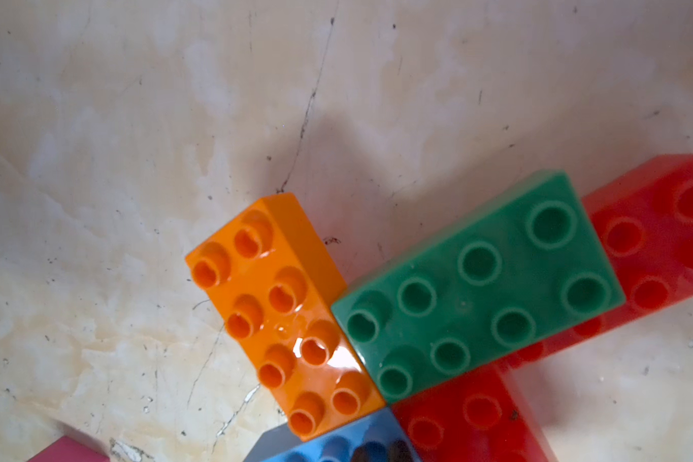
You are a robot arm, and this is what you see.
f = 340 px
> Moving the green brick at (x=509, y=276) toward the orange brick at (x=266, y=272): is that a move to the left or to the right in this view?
Left
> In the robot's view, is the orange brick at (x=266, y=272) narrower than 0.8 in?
No
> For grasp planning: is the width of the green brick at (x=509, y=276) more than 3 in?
No
